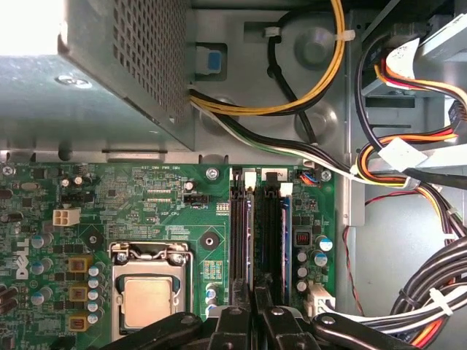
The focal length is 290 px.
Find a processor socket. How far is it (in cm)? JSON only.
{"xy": [149, 299], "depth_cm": 17.9}
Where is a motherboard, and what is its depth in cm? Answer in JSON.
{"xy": [146, 203], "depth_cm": 18.6}
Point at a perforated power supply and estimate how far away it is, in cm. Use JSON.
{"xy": [109, 73], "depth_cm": 6.2}
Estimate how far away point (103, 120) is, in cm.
9.6
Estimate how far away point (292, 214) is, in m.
0.18
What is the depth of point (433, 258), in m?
0.14
